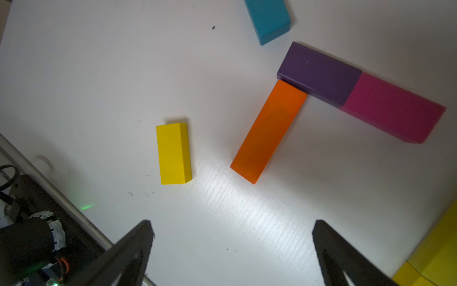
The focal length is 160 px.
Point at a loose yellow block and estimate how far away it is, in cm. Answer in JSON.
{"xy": [174, 153], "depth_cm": 17.0}
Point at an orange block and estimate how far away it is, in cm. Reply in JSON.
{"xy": [269, 131], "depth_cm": 14.6}
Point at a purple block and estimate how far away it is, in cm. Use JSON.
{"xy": [319, 77], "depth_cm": 13.4}
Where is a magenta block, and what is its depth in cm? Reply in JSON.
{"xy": [393, 109], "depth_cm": 12.2}
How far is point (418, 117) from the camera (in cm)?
11.9
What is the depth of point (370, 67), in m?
0.139
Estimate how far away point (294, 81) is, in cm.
13.8
